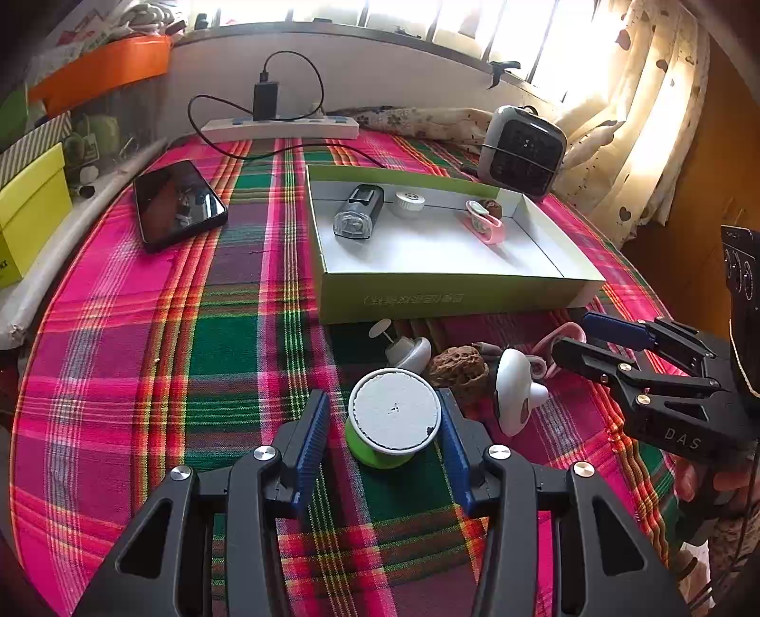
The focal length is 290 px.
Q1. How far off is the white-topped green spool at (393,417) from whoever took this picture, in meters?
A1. 0.099 m.

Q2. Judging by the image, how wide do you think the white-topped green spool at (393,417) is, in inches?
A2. Around 1.3 in across.

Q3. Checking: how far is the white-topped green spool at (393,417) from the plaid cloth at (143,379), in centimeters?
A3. My estimate is 12.7 cm.

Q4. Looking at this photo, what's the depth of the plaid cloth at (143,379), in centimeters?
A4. Roughly 11.2 cm.

